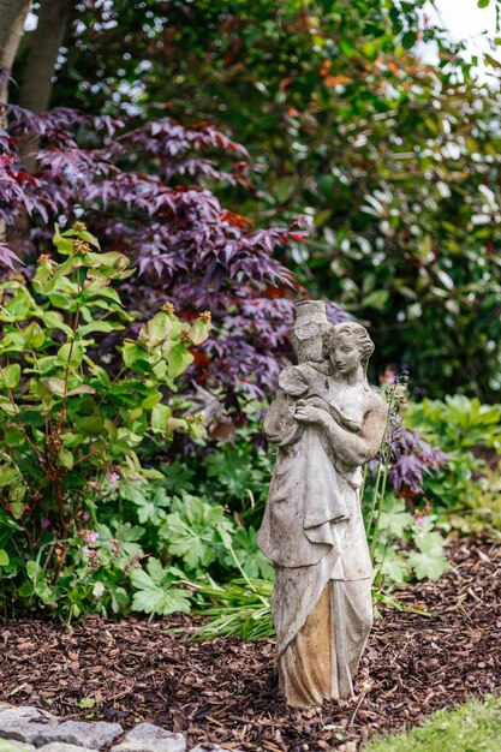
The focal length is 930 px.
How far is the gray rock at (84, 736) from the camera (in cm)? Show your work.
Opposite edges: (37, 735), (122, 733)
Physical size ≈ 32.2 cm
Size in pixels = √((122 − 37)² + (735 − 733)²) = 85 px
Depth = focal length × physical size / size in pixels = 930 × 32.2 / 85 = 352.3 cm
